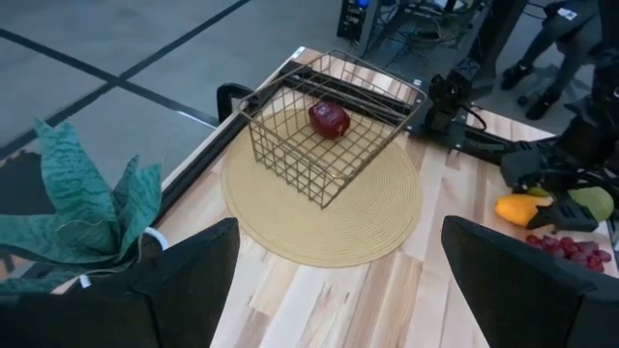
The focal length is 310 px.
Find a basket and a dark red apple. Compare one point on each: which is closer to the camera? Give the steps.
Basket: at (388, 110), depth ≈ 71.9 cm
Dark red apple: at (330, 119), depth ≈ 61.1 cm
Depths: 61.1 < 71.9
Closer: dark red apple
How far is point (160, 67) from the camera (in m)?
2.238
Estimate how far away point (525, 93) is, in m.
2.486
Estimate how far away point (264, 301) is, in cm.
43.2
